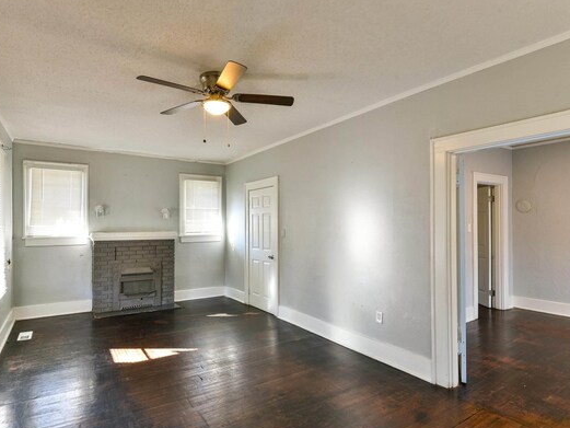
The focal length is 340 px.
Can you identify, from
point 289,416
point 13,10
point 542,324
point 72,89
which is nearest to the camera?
point 13,10

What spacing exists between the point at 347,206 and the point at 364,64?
65.0 inches

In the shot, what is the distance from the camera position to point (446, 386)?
294 cm

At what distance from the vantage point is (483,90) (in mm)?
2771

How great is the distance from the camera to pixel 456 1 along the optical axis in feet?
6.46

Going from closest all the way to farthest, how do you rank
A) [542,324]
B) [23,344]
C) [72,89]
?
[72,89] < [23,344] < [542,324]

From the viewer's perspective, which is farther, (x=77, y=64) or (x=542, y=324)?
(x=542, y=324)

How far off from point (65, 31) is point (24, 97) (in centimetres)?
155

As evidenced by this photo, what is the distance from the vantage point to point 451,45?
245 centimetres

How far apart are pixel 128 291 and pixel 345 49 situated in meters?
4.75

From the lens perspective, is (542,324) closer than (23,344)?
No

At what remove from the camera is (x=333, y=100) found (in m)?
3.42

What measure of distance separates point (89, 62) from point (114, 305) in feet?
12.9

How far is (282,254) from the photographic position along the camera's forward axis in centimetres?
498

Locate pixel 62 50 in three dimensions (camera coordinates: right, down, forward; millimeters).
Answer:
(-1563, -1145, 2326)

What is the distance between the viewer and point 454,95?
2.95 m

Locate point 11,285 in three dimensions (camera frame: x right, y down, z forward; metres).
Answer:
(-3.78, 0.98, 4.45)

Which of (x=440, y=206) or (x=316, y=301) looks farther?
(x=316, y=301)

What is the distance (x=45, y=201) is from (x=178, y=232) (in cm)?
210

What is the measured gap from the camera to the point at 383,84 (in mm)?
3089

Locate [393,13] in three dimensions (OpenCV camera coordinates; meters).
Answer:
(0.62, -1.16, 2.05)

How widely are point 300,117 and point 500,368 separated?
326 centimetres

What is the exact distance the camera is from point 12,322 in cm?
438
